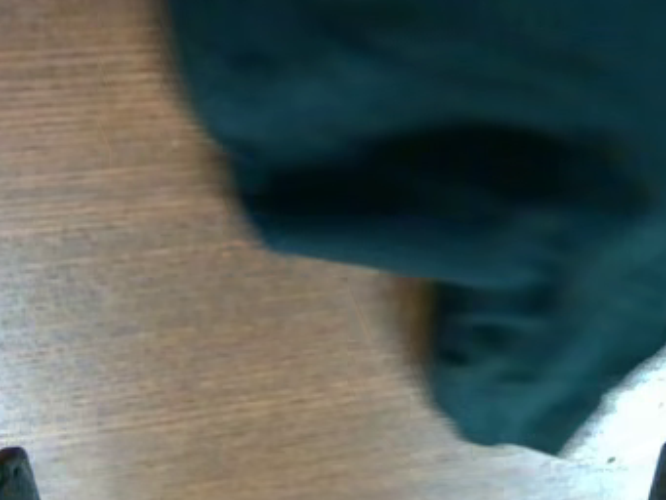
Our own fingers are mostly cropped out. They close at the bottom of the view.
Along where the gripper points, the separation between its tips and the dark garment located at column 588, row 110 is 105 mm.
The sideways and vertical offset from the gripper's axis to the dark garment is 67 mm right and 31 mm up.
